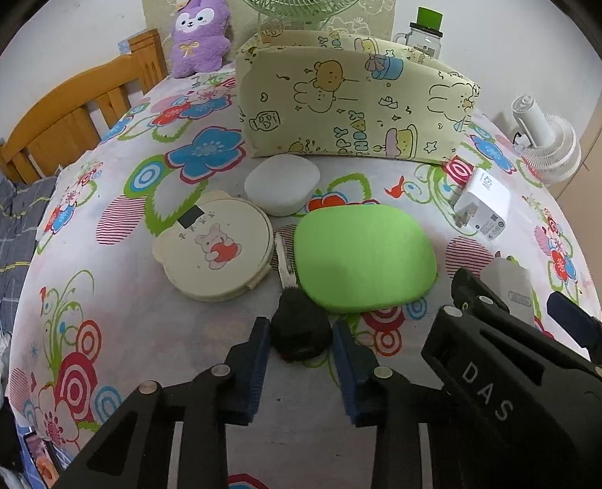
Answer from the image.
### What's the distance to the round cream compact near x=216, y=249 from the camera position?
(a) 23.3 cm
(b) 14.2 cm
b

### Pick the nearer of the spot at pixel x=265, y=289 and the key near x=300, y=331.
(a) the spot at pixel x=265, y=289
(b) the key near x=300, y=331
b

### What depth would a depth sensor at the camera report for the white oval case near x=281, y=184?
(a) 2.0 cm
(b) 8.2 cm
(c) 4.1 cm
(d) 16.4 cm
d

